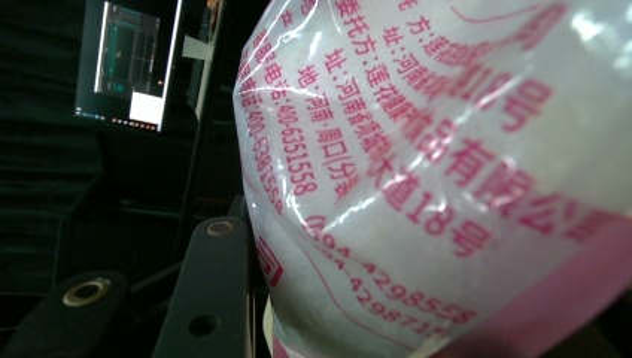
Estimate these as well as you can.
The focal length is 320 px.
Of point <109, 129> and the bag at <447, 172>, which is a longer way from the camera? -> point <109, 129>
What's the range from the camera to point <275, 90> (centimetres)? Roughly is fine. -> 9
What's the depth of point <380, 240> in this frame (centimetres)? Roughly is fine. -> 6
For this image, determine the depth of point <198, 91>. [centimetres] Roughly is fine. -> 137
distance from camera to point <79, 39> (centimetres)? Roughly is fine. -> 151
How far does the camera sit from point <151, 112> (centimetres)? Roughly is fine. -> 149
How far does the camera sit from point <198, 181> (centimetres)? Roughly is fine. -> 111
